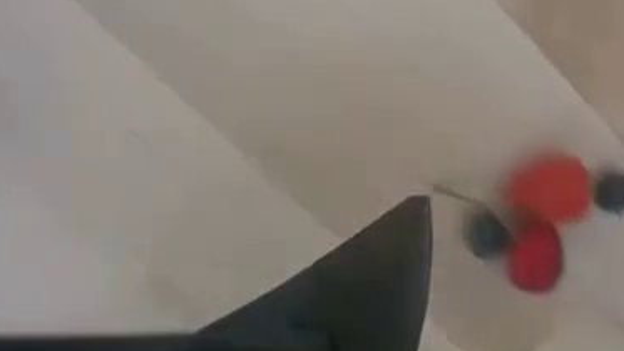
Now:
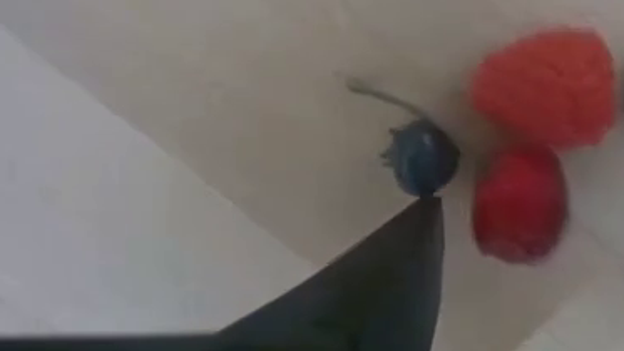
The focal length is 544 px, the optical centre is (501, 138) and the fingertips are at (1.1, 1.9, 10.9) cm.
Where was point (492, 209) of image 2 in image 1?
[520, 264]
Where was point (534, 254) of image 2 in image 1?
[547, 288]
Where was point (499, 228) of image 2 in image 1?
[524, 275]
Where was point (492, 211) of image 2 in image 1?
[520, 265]
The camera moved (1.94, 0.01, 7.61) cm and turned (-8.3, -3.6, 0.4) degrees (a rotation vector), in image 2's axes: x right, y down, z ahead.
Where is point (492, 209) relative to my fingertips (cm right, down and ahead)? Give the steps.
Same point in image 1: (520, 264)
Lens distortion: small
With the camera's turn undone = (520, 264) rotated by (8.3, 3.6, -0.4) degrees = (554, 183)
Parallax in x = 554 - 492 = 62 px
Pixels from centre = 554 - 501 = 53 px
Depth = (focal length * move right - pixels from centre * move ahead) / parallax = (544 * 1.94 - 53 * 7.61) / 62 = (1055.36 - 403.33) / 62 = 652.03 / 62 = 10.5 cm
Right of the camera = (x - centre x) * depth / focal length = (492 - 501) * 10.5 / 544 = -0.2 cm
Down from the camera = (y - centre y) * depth / focal length = (209 - 138) * 10.5 / 544 = 1.4 cm
Offset = (right, down, depth) - fingertips = (-0.2, 1.4, 10.5) - (1.1, 1.9, 10.9) = (-1.3, -0.5, -0.4) cm
Is that point where the fingertips would close? yes
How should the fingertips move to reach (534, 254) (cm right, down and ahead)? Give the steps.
Same point in image 1: (547, 288)
Lens distortion: small
With the camera's turn undone = (547, 288) rotated by (8.3, 3.6, -0.4) degrees = (581, 206)
Parallax in y = 206 - 254 = -48 px
Pixels from centre = 206 - 138 = 68 px
Depth = (focal length * move down - pixels from centre * move ahead) / parallax = (544 * 0.01 - 68 * 7.61) / (-48) = (5.44 - 517.48) / (-48) = -512.04 / (-48) = 10.7 cm
Right of the camera = (x - centre x) * depth / focal length = (534 - 501) * 10.7 / 544 = 0.6 cm
Down from the camera = (y - centre y) * depth / focal length = (254 - 138) * 10.7 / 544 = 2.3 cm
Offset = (right, down, depth) - fingertips = (0.6, 2.3, 10.7) - (1.1, 1.9, 10.9) = (-0.5, 0.4, -0.2) cm
Is that point where the fingertips would close? yes
